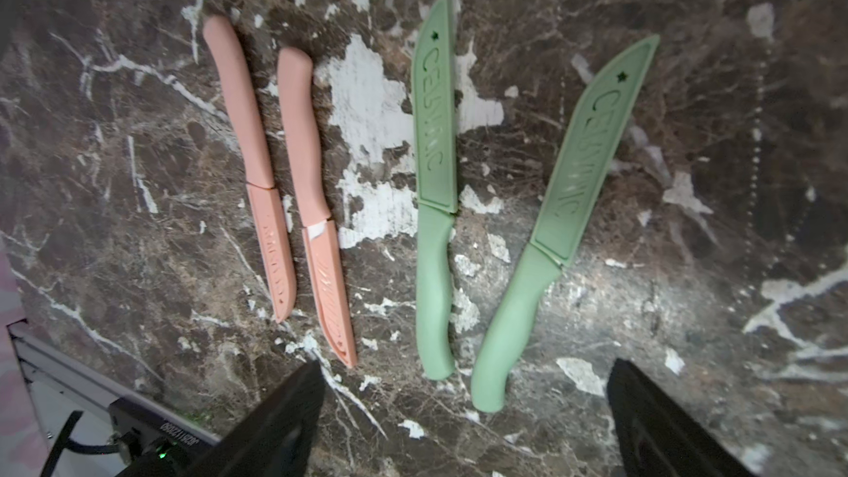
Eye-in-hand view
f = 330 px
**Question:** If I wanted my jaws lined up with the teal fruit knife @ column 608, row 98, how far would I slide sideways?
**Answer:** right 5.3 centimeters

**Question:** In which direction and by how much should the end effector translate sideways to align with the salmon pink fruit knife @ column 303, row 144?
**Answer:** left 8.6 centimeters

**Question:** How much further along its pointing direction must the tool tip go to reach the level of the teal fruit knife @ column 608, row 98?
**Answer:** 6.2 centimeters

**Question:** what's the forward distance to the salmon pink fruit knife @ column 303, row 144 from the fingertips along the tool axis
**Answer:** 10.2 centimeters

**Question:** vertical offset, wrist-cam image, gripper line to the salmon pink fruit knife @ column 303, row 144
**Answer:** up 3.3 centimeters

